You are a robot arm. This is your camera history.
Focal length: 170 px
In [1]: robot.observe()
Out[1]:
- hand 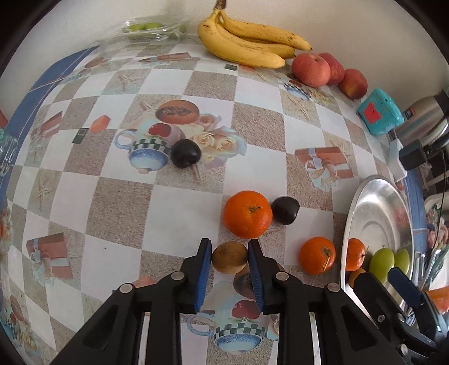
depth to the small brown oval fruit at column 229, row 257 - 11.3 cm
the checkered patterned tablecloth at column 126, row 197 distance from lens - 14.3 cm
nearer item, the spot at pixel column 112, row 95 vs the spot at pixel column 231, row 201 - the spot at pixel column 231, row 201
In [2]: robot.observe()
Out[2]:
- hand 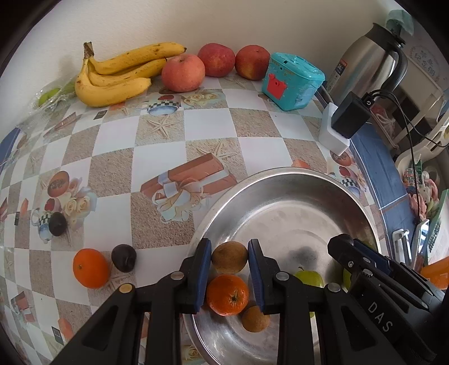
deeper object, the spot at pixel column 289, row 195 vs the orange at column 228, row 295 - the spot at pixel column 289, row 195
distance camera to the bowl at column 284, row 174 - 16.3 cm
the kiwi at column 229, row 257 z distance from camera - 10.9 cm
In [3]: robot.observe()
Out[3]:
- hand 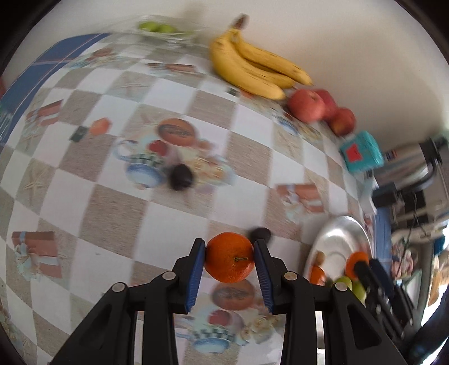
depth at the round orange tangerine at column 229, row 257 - 10.6 cm
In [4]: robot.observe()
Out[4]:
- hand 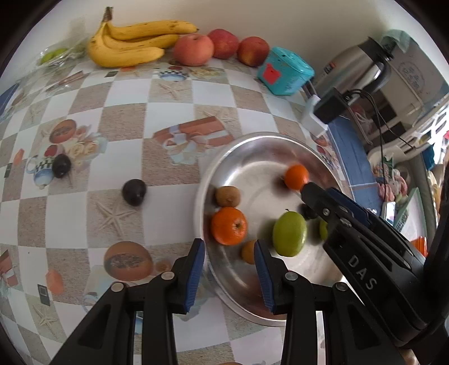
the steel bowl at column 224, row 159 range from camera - 17.1 cm
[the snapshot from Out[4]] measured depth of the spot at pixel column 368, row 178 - 34.5 cm
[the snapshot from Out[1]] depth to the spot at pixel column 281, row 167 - 17.8 cm
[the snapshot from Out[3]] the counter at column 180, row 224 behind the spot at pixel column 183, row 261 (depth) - 7.9 cm
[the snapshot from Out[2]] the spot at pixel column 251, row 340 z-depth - 12.5 cm
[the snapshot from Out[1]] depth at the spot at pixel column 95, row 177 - 14.1 cm
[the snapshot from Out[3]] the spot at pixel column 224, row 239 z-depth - 11.3 cm
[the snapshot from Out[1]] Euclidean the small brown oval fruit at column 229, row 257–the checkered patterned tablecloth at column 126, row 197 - 10.9 cm
